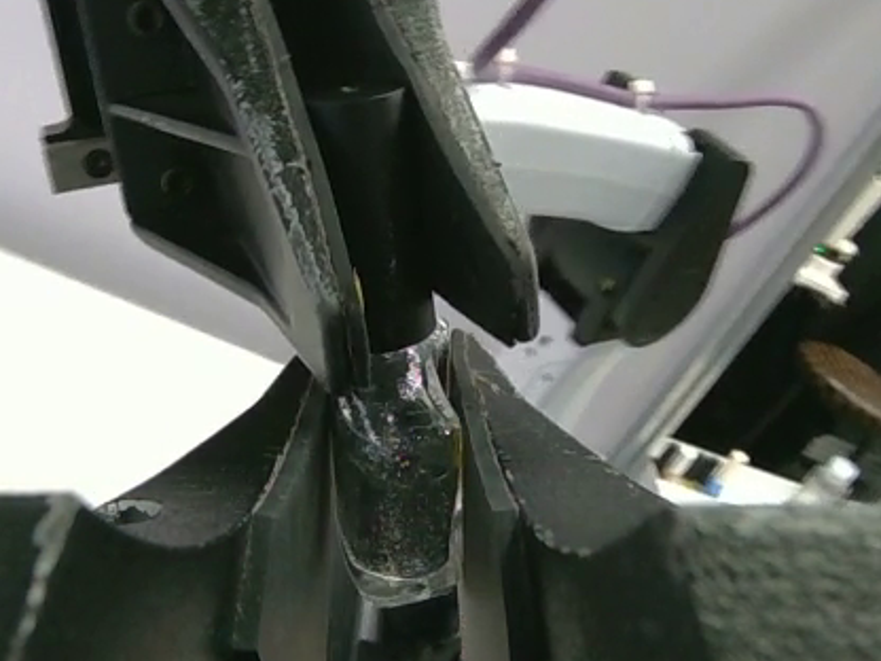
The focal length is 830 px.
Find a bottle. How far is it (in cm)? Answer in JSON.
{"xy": [829, 484], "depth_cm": 97.7}
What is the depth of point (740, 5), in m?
0.737
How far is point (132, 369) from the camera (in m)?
0.772
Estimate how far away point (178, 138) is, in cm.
14.9
